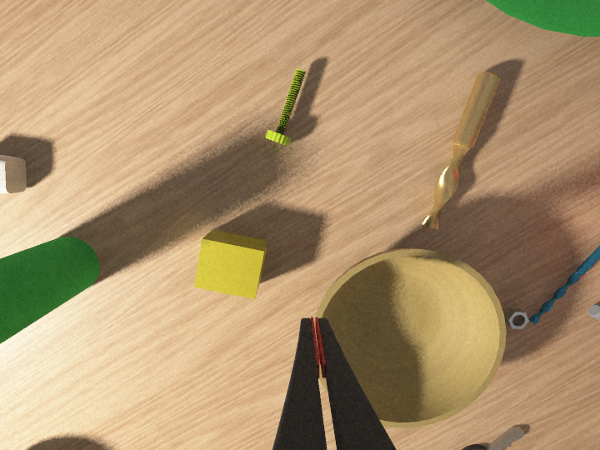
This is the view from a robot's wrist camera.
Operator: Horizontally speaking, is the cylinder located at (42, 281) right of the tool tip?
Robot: no
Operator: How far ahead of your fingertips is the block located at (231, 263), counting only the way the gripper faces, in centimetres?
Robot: around 3 centimetres
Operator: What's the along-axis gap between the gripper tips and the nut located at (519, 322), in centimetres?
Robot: around 4 centimetres
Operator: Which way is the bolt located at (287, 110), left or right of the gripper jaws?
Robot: left
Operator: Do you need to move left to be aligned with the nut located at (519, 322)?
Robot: no
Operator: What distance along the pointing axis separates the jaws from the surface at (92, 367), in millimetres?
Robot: around 53 millimetres
